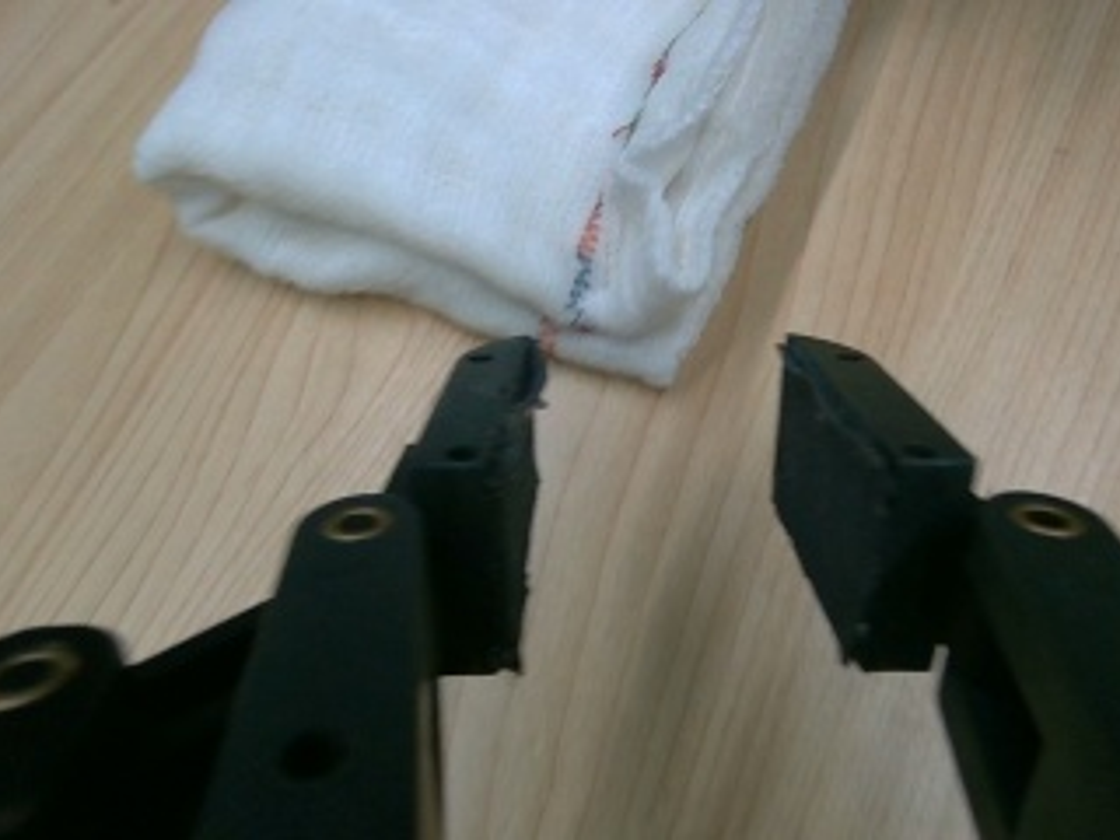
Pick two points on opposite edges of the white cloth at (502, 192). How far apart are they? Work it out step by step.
Physical size ≈ 13.6 cm
Endpoints: (166, 192), (764, 192)
Size in pixels = 764 − 166 = 598 px
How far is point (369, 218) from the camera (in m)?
0.16
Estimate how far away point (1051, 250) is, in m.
0.16
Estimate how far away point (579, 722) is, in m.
0.13
